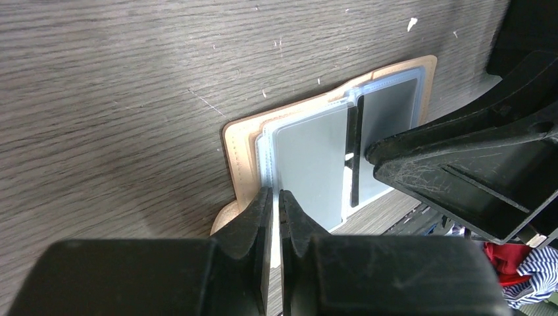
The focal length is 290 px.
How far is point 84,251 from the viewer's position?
3.3 centimetres

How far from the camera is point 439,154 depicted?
15.3 centimetres

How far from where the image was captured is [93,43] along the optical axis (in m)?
0.086

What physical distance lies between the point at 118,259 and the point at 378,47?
0.569ft

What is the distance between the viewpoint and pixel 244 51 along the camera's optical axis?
0.383 ft

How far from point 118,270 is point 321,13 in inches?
5.31

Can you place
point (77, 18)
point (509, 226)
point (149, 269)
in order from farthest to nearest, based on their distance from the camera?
1. point (509, 226)
2. point (77, 18)
3. point (149, 269)

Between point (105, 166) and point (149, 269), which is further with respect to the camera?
point (105, 166)

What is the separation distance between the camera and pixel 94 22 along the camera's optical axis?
0.084 meters

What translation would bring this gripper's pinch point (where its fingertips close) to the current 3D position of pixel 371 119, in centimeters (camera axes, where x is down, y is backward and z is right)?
(-4.4, -3.2, 6.2)

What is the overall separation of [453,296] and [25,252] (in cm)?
12.6

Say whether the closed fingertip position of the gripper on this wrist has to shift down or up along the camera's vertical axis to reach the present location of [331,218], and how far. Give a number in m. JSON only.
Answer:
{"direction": "down", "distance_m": 0.023}

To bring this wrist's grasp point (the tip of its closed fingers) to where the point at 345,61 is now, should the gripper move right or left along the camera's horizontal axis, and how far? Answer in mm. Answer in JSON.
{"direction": "right", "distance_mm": 39}

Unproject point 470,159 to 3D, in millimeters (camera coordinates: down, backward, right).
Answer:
(0, -153, 104)

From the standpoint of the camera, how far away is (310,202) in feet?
0.576

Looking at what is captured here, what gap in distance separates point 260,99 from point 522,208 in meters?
0.148

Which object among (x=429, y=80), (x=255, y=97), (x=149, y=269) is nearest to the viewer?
(x=149, y=269)

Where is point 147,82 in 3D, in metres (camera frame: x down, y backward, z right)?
(-0.027, -0.099, -0.046)

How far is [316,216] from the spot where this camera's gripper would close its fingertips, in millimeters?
49

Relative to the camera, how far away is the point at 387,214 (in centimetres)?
27.1

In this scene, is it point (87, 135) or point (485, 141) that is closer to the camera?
point (87, 135)

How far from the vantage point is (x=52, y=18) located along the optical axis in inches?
3.07

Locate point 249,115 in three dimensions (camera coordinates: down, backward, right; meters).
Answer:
(-0.020, -0.130, -0.014)

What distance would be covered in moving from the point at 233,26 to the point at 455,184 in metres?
0.145

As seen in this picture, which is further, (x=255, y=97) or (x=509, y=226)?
(x=509, y=226)

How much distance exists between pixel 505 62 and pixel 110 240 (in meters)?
0.341

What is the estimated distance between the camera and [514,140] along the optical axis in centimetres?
13.9
